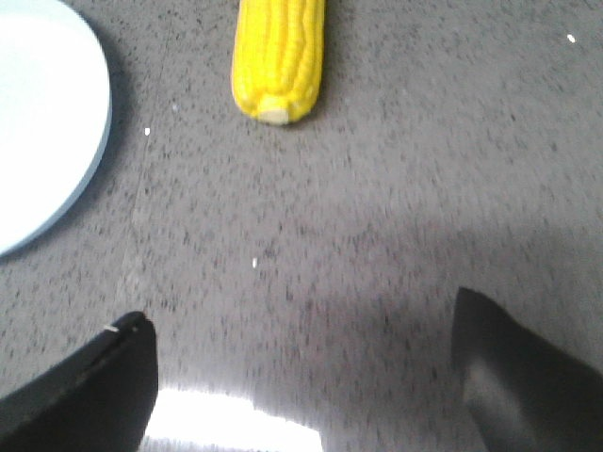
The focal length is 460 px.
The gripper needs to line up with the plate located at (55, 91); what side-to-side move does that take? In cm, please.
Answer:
My estimate is 16.0 cm to the left.
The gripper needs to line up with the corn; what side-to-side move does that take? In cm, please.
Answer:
My estimate is 1.5 cm to the left.
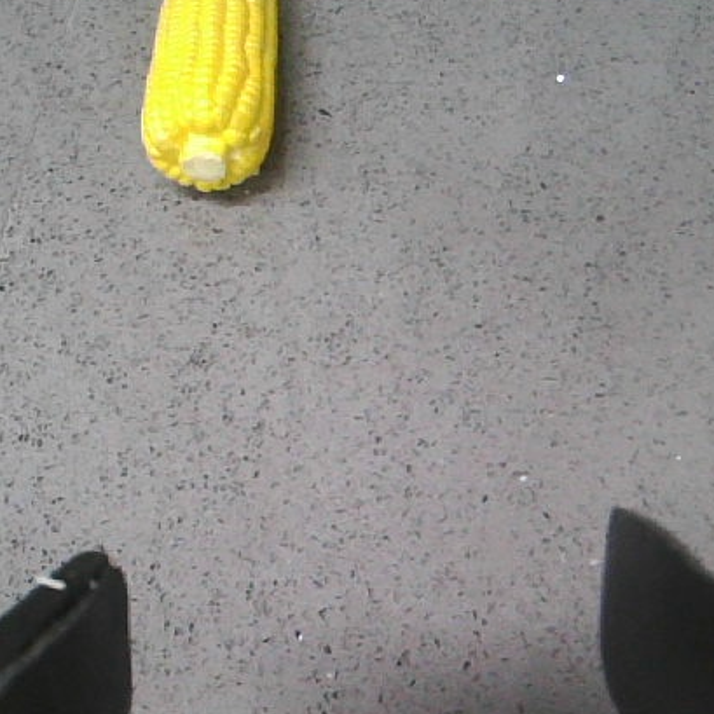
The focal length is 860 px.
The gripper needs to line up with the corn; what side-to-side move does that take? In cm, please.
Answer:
My estimate is 5.7 cm to the left.
